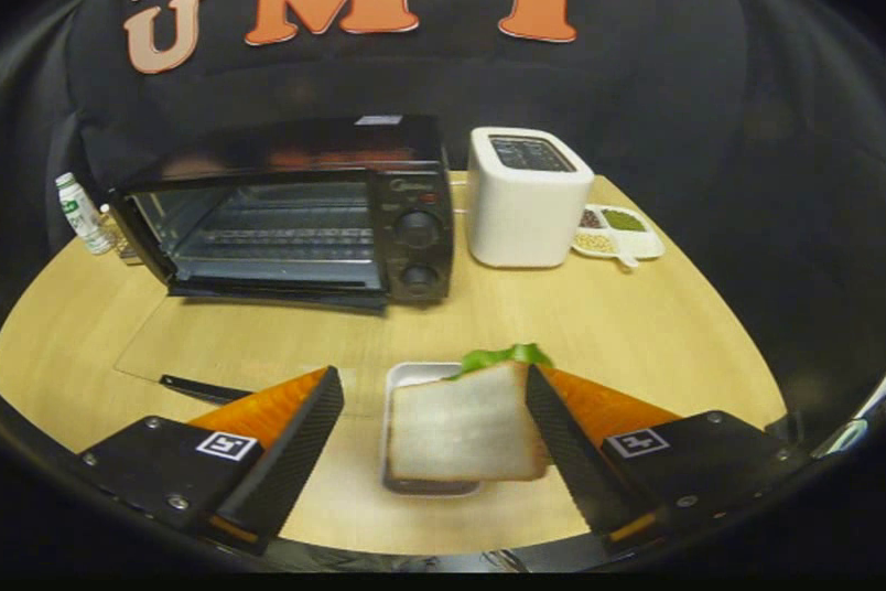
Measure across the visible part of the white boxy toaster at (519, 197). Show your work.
Actual size ~ 12.3 cm
Endpoints: (472, 195), (587, 200)
Size in the image = sqrt((587 - 472)**2 + (200 - 195)**2) = 115 px
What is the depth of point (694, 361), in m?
0.30
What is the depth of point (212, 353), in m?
0.33
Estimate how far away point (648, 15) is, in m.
0.51
